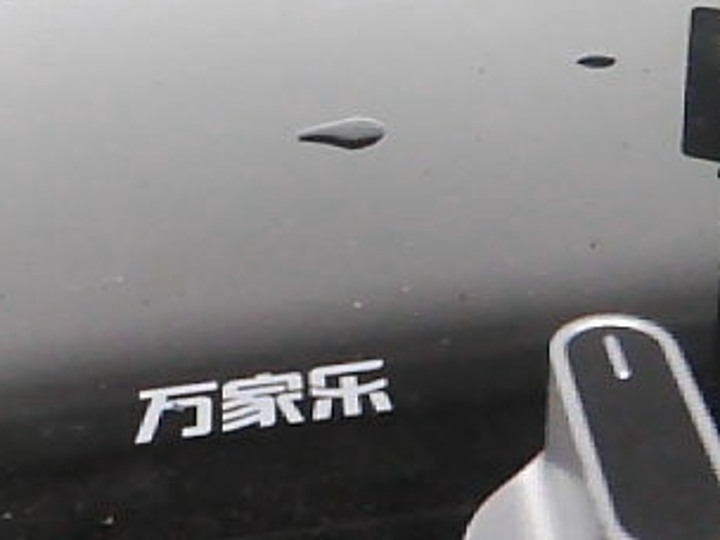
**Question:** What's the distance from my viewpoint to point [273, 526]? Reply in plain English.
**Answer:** In camera coordinates, point [273, 526] has a depth of 7.4 inches.

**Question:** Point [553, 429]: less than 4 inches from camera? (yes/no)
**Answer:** no

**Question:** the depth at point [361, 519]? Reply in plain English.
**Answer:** The depth of point [361, 519] is 7.4 inches.

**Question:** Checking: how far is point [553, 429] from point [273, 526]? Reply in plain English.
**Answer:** Straight-line distance, point [553, 429] to point [273, 526]: 2.3 inches.

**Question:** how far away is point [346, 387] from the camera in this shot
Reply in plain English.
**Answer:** From where the picture was taken, point [346, 387] is about 8.6 inches away.

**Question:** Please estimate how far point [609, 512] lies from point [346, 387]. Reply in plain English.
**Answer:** The distance of point [609, 512] from point [346, 387] is about 3.7 inches.

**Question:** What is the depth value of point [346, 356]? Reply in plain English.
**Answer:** Relative to the camera, point [346, 356] sits at a depth of 8.9 inches.

